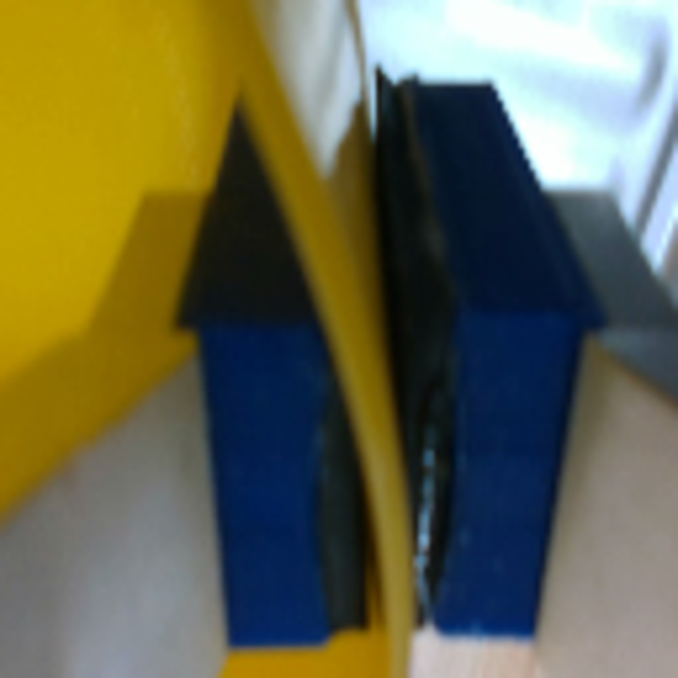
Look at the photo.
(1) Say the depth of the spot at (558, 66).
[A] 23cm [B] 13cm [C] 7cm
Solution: [A]
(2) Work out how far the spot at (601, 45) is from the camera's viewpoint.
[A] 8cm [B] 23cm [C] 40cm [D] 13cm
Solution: [B]
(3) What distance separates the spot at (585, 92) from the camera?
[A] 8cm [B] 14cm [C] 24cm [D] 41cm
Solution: [C]
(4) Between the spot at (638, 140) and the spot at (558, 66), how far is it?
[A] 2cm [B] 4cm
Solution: [B]
